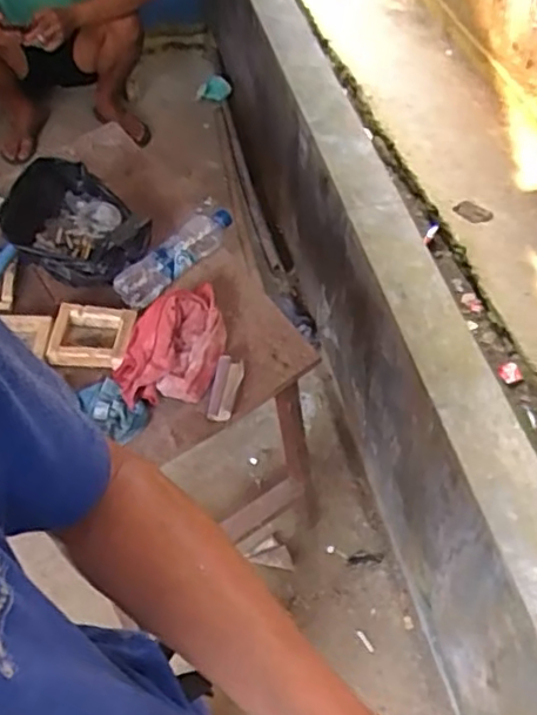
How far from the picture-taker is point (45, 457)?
0.365 metres

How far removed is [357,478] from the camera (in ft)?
5.043

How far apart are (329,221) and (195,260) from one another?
12.99 inches

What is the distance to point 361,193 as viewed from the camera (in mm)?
1255

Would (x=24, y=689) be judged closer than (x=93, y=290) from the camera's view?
Yes

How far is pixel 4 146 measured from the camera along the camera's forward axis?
2073 mm

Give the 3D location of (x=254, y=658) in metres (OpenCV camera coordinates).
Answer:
(-0.007, 0.152, 0.358)

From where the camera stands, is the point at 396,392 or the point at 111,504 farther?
the point at 396,392

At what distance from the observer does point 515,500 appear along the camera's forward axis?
3.099 ft

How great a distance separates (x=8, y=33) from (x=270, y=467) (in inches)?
44.86

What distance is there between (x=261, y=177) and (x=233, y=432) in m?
0.727

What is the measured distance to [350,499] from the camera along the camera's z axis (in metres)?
1.516

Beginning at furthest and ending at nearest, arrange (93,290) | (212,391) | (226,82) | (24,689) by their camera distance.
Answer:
(226,82), (93,290), (212,391), (24,689)

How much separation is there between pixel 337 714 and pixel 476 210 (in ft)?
8.512

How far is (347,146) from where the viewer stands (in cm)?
132.6

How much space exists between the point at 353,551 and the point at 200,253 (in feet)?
2.313

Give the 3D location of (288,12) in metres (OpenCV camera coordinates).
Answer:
(0.045, -0.781, 1.568)

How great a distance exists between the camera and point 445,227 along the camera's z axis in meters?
2.722

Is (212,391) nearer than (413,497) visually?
Yes

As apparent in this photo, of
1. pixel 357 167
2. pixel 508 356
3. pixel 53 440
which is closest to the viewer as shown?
pixel 53 440

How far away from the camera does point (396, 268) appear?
117.6cm

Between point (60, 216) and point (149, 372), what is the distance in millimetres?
371

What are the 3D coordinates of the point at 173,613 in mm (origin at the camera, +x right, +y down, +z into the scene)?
(-53, 143, 395)
